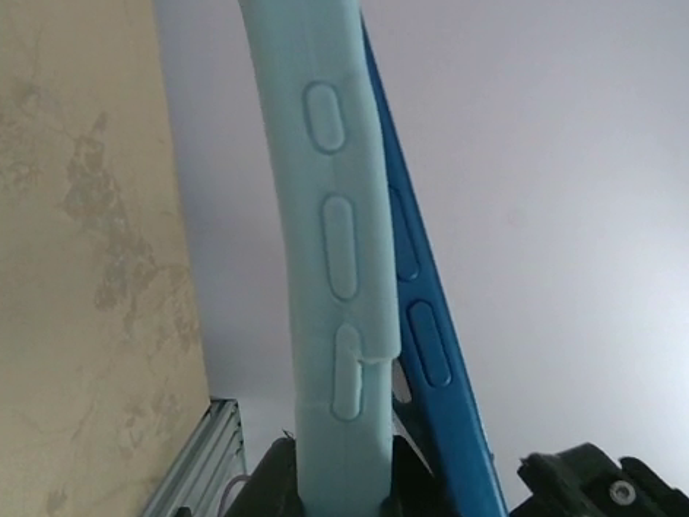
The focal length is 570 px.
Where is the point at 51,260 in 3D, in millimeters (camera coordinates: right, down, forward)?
(-211, 2, 405)

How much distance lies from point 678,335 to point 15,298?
2.449ft

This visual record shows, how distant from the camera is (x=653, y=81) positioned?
2.208 ft

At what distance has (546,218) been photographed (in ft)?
2.348

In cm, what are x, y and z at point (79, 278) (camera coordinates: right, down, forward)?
(-20.8, 1.6, 44.1)

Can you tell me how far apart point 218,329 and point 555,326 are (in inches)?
17.69

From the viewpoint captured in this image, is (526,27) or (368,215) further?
(526,27)

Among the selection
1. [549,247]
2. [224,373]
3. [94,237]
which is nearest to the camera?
[94,237]

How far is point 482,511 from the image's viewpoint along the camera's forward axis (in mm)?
87

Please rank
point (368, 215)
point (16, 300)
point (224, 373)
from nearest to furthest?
point (368, 215) → point (16, 300) → point (224, 373)

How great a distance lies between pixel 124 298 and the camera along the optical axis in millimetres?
513

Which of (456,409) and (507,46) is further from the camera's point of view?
(507,46)

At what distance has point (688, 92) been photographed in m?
0.673

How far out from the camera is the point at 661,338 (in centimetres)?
73.9

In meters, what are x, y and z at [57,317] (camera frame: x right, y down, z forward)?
(-0.209, 0.043, 0.408)

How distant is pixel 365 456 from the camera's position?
2.83 inches

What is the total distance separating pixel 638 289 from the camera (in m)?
0.727

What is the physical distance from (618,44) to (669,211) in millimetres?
210

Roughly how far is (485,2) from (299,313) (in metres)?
0.694

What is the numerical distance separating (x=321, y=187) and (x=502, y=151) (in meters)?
0.678

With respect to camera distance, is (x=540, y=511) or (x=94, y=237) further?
(x=94, y=237)

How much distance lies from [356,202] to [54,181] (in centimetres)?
41.7

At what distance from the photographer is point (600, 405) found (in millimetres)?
768
